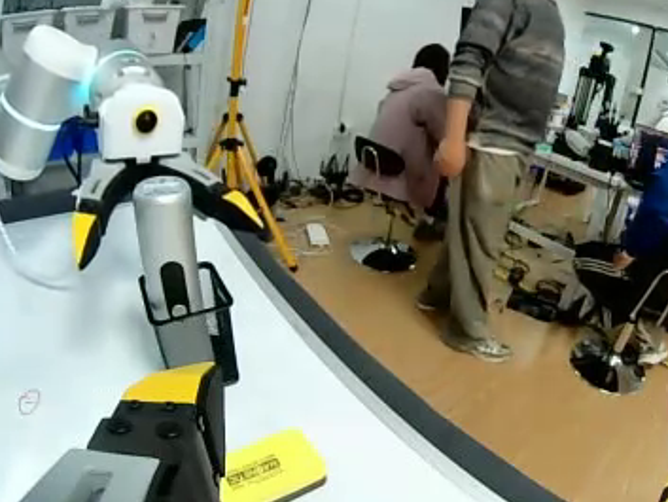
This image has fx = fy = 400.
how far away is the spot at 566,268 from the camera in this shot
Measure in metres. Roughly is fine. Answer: ~2.2 m
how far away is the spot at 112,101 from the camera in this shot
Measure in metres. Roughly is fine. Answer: ~0.3 m
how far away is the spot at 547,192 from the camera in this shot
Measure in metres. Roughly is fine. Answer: ~3.6 m
